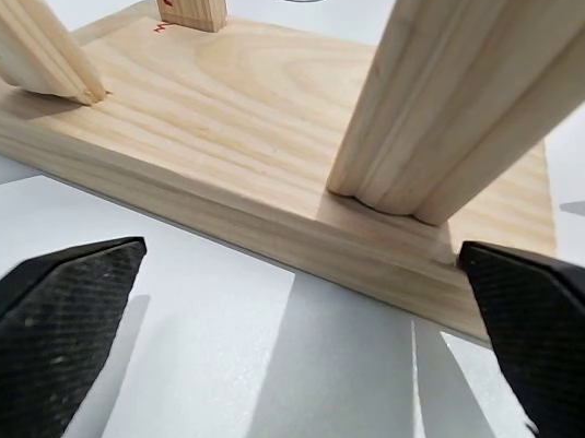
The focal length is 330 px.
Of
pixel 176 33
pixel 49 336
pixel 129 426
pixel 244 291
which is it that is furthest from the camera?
pixel 176 33

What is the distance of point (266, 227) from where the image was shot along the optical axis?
114 millimetres

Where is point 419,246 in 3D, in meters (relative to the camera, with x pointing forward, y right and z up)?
(0.098, 0.038, -0.008)

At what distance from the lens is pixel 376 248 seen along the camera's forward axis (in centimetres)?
9.8

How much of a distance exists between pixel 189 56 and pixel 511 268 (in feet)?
0.56

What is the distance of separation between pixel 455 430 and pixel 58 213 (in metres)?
0.16

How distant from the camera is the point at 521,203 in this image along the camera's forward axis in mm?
114

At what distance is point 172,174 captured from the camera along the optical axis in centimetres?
11.6

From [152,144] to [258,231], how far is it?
0.05m

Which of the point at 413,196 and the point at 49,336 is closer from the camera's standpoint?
the point at 49,336

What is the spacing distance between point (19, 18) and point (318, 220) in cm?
11.4

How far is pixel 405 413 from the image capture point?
0.09 metres

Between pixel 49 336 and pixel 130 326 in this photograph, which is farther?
pixel 130 326

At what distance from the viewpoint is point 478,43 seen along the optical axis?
2.45 inches

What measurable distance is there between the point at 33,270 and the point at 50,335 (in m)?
0.01

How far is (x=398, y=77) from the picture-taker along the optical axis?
0.07 metres

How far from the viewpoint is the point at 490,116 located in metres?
0.07

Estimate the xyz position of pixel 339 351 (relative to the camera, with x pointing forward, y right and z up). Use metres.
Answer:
(0.104, 0.015, -0.043)

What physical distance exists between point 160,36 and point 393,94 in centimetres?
16.4

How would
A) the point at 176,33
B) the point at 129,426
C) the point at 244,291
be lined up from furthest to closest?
the point at 176,33 → the point at 244,291 → the point at 129,426

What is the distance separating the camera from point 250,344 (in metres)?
0.10

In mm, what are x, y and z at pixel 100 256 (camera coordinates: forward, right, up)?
(78, -45, -9)

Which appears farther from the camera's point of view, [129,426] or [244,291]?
[244,291]
